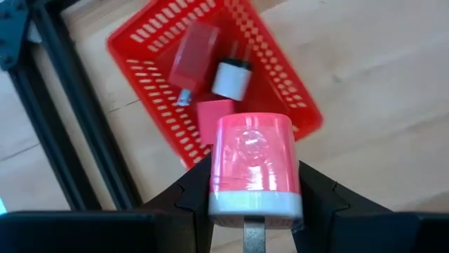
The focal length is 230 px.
**At a constant speed, which of the red charger block near (198, 42) or the metal prong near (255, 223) would the camera reach later if heading straight for it?**
The red charger block

**Which of the metal prong or the red charger block near (198, 42) has the larger y coordinate if y increases downward in the image?**
The metal prong

**Does a rightward nudge carry the red plastic basket near (144, 42) toward the centre or away from the centre of the image?**
Toward the centre

**If a fog effect that thickens with distance were added to this image, which of the red charger block near (198, 42) or the metal prong would stay more clearly visible?**
The metal prong

